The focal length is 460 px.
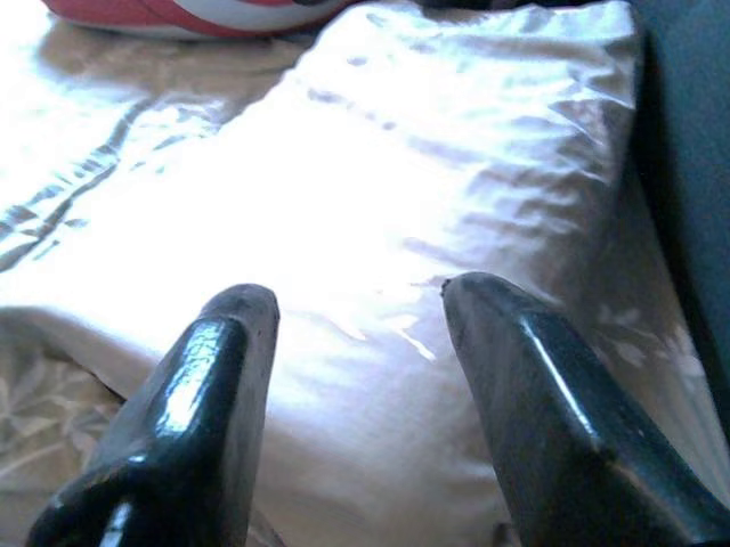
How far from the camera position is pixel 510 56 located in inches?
16.62

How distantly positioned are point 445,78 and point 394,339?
266 millimetres

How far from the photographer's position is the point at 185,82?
0.646 metres

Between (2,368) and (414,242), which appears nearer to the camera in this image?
(414,242)

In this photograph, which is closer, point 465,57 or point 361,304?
point 361,304

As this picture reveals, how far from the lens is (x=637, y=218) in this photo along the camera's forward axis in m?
0.447

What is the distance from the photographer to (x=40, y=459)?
35.1cm

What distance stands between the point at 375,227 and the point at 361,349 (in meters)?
0.090

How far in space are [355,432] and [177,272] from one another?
6.16 inches

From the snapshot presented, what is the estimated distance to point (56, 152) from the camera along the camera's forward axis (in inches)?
22.30

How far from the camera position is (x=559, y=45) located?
1.399 feet

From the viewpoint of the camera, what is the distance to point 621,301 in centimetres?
40.1

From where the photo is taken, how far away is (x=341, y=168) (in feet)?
1.150

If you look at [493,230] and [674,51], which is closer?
[493,230]

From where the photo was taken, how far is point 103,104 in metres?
0.626

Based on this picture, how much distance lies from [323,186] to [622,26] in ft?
1.098

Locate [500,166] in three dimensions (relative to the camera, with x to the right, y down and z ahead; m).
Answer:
(0.098, -0.074, 0.330)

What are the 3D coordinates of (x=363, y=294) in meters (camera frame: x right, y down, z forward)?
(0.000, 0.015, 0.275)

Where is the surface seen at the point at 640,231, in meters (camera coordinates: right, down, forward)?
(0.265, -0.037, 0.439)

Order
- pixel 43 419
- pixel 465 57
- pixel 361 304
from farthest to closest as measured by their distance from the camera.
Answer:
pixel 465 57 > pixel 43 419 > pixel 361 304

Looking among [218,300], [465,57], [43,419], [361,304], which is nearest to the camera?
[218,300]

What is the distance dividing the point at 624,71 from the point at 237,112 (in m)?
0.443

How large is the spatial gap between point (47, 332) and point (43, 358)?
0.286 feet
